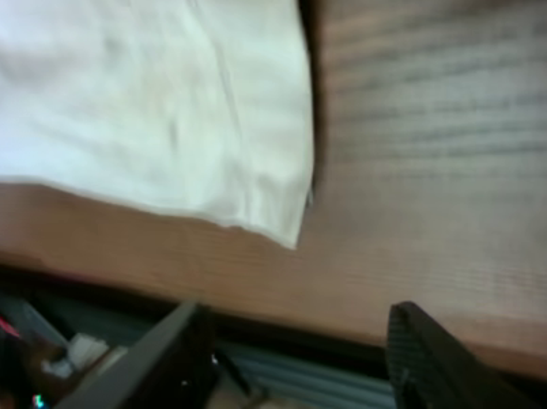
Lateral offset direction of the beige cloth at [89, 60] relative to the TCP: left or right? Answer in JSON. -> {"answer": "left"}
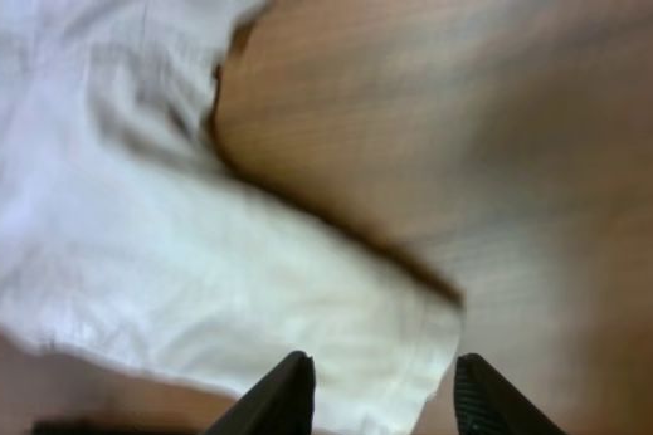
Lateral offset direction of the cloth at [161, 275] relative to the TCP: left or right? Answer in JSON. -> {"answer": "left"}
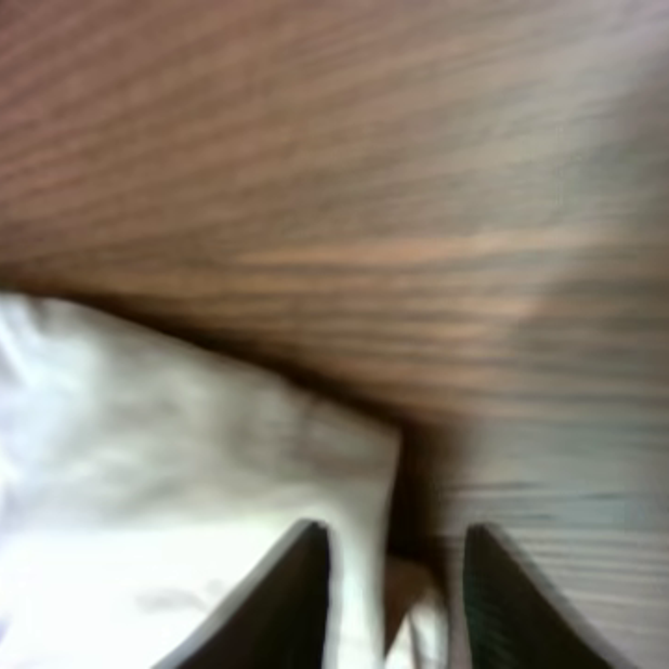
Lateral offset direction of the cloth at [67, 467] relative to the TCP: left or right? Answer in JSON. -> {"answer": "left"}
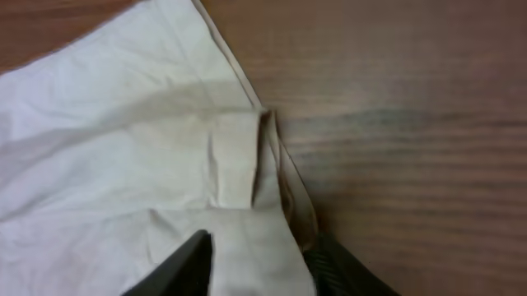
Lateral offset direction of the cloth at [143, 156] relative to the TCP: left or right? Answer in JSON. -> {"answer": "left"}
